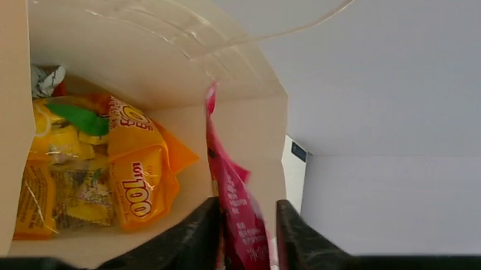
Moving straight along its axis, the tool tip reaches the level of the orange-yellow packet at (x=148, y=156) after 9 cm.
The left/right gap between the gripper fingers and the orange-yellow packet at (x=148, y=156) measures 8 cm left.
